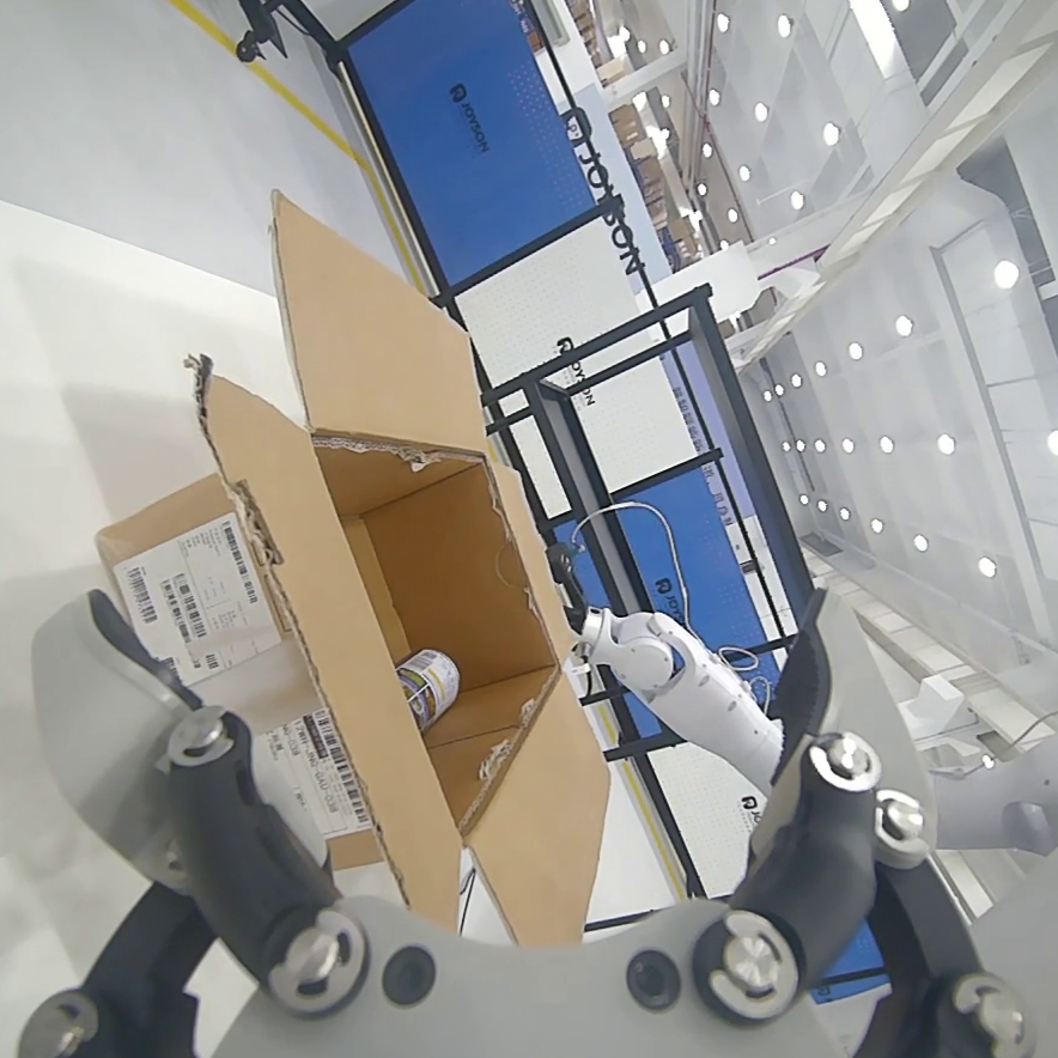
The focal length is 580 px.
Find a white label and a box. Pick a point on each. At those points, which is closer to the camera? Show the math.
White label: pixel (192, 595), depth ≈ 31.7 cm
Box: pixel (383, 529), depth ≈ 61.9 cm
Comparison: 31.7 < 61.9
Closer: white label
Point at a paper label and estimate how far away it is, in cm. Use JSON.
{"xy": [309, 761], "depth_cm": 28.5}
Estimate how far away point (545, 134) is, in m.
2.945
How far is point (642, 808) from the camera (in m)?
3.624
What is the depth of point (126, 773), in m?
0.075
